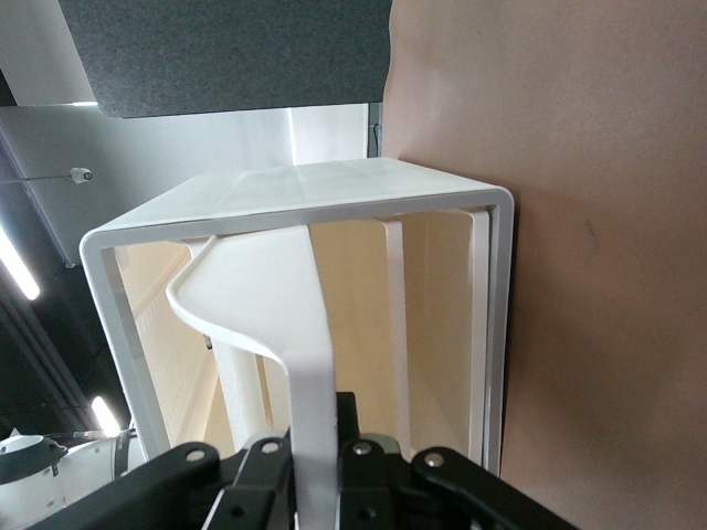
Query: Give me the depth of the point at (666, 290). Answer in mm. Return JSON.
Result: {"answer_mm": 189}
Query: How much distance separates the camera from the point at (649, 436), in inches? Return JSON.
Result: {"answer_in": 8.2}
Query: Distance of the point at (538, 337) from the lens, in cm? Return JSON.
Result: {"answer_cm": 30.0}
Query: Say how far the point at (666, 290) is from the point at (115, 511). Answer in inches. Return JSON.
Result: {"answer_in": 8.6}
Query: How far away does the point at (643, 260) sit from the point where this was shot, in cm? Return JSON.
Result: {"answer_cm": 19.9}
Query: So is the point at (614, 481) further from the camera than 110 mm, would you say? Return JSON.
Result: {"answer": true}
